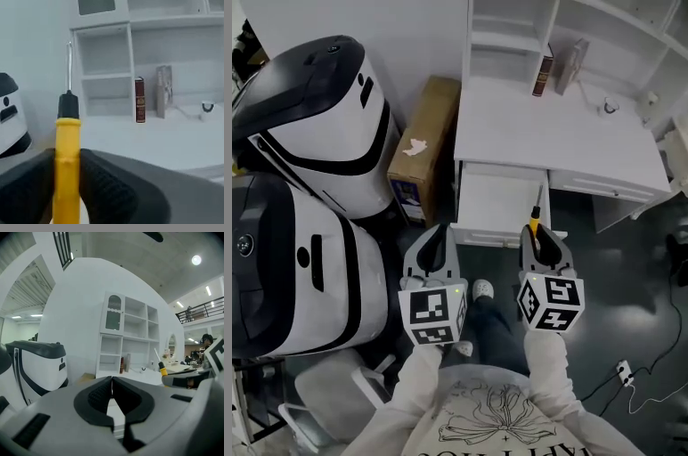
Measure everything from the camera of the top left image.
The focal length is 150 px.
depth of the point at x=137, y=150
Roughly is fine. Depth: 61 centimeters.
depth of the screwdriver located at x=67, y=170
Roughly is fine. Depth: 11 centimeters.
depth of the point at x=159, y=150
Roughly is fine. Depth: 61 centimeters.
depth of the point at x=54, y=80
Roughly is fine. Depth: 103 centimeters.
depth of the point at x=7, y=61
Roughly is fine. Depth: 99 centimeters.
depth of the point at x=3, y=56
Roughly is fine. Depth: 98 centimeters.
